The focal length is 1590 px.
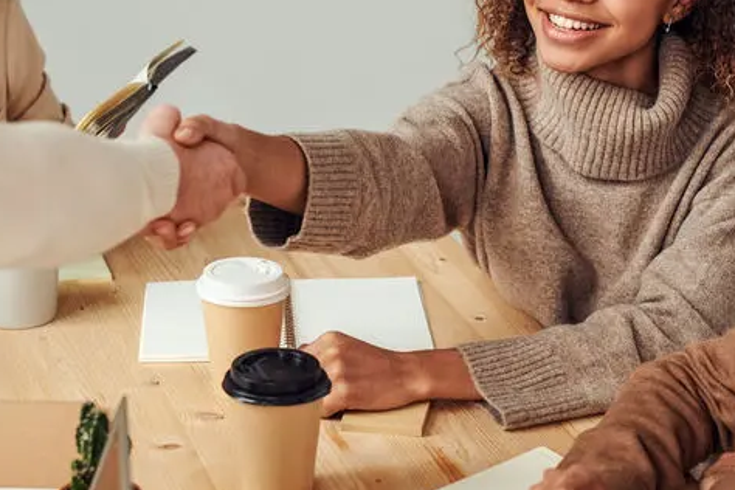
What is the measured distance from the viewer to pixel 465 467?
148 centimetres

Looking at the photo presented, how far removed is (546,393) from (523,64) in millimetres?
563

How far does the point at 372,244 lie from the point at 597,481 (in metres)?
0.54

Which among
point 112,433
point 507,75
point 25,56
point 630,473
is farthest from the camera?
point 25,56

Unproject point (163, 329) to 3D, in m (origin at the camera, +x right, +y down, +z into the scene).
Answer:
(-0.23, 0.09, 1.76)

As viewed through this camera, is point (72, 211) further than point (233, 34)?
No

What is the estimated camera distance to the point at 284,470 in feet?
4.48

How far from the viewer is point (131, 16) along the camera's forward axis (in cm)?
386

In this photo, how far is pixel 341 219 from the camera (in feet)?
5.88

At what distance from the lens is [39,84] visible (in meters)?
2.41

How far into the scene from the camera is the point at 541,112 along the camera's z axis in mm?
1937

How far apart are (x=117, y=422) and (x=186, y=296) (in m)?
0.78

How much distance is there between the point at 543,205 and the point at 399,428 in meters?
0.47

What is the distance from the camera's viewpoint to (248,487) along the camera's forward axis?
1383 mm

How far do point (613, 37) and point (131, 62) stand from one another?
7.24ft

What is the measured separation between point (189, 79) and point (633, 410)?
8.60 ft

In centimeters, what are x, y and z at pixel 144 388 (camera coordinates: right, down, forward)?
(-23, 15, 163)

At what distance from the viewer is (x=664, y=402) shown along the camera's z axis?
59.0 inches

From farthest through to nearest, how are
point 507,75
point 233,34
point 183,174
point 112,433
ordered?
point 233,34 → point 507,75 → point 183,174 → point 112,433

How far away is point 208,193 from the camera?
1684 mm

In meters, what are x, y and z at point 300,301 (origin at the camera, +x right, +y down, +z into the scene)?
(-0.08, 0.07, 1.86)

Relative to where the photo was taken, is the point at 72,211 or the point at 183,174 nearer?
the point at 72,211

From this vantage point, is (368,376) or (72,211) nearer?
(72,211)
